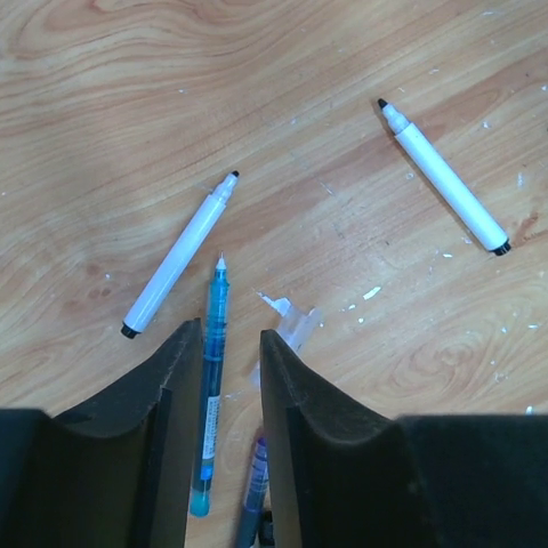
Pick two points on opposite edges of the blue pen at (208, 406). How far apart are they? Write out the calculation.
Physical size: about 12.1 cm
Edge pixels: (200, 516), (221, 255)
Size in pixels = sqrt((221 - 200)^2 + (516 - 255)^2) = 262 px
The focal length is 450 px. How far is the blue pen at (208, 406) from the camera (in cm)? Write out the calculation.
Depth = focal length * physical size / size in pixels = 450 * 12.1 / 262 = 20.8 cm
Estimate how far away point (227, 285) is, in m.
0.196
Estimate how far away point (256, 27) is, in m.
0.185
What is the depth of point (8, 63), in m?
0.184
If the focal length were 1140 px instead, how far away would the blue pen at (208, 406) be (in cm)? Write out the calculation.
Depth = focal length * physical size / size in pixels = 1140 * 12.1 / 262 = 52.6 cm
